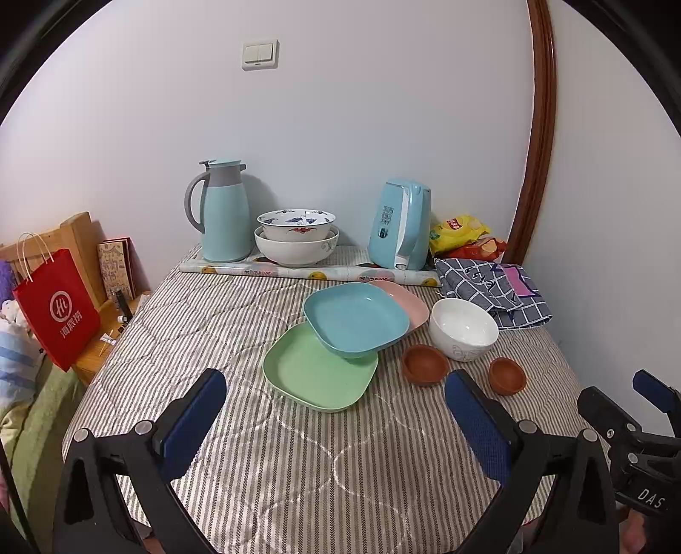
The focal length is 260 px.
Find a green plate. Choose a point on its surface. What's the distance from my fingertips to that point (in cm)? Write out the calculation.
Where the fingertips would meet: at (335, 364), depth ≈ 13.1 cm
Green plate: at (320, 379), depth ≈ 34.8 cm
Forward = object depth − fingertip depth = 34.8 − 13.1 = 21.7 cm
Right of the fingertips ≈ -2.2 cm
Down from the fingertips ≈ 8.0 cm
Distance = √(forward² + right² + down²) = √(21.7² + (-2.2)² + 8.0²) = 23.2 cm
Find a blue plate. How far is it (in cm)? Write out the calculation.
Position in the image: (356, 320)
Opposite edges: (317, 335), (392, 298)
Size in the image = √((392 − 317)² + (335 − 298)²) = 84 px
Actual size ≈ 13.3 cm
Depth = focal length × actual size ÷ size in the image = 260 × 13.3 ÷ 84 = 41.2 cm
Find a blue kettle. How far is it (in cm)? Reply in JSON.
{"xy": [223, 223], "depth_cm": 53.8}
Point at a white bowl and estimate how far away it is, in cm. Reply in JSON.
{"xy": [464, 331], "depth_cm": 42.1}
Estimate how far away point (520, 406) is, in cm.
30.8
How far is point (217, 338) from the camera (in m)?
0.40
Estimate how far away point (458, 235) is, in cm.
60.5
